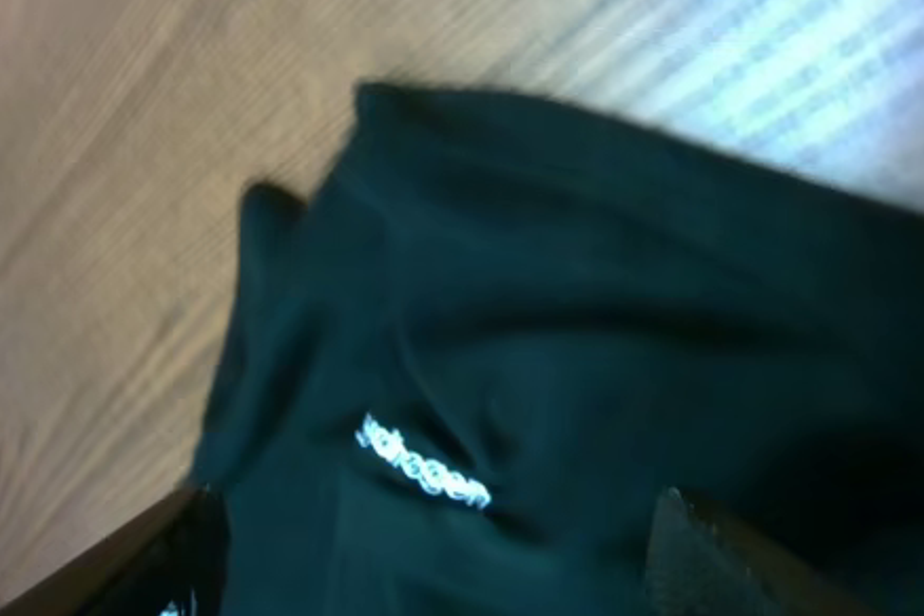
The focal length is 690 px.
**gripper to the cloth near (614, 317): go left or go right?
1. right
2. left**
1

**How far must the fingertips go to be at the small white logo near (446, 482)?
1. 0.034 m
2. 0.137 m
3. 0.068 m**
2

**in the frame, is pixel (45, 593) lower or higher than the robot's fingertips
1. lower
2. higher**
1

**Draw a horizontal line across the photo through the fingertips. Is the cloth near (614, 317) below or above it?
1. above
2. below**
1

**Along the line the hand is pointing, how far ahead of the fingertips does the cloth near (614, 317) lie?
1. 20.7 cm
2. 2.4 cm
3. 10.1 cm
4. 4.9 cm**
3

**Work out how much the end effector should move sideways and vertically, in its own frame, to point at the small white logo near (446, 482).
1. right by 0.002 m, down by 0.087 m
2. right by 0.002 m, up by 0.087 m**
1

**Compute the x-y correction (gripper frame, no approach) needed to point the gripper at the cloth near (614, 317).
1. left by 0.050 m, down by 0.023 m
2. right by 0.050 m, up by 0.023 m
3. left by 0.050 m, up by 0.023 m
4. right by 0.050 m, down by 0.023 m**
4

